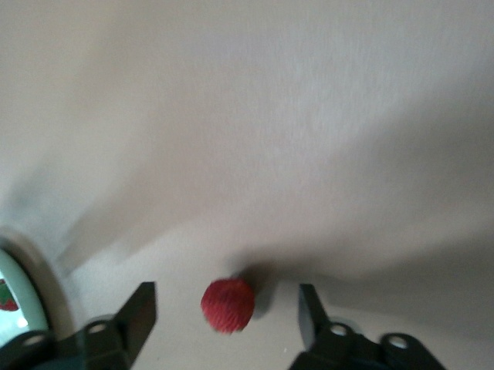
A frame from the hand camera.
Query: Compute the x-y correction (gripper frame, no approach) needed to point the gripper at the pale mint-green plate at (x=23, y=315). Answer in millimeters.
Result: Left by 217 millimeters / down by 88 millimeters
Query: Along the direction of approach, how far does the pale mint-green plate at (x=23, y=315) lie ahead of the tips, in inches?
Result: Approximately 5.1 inches
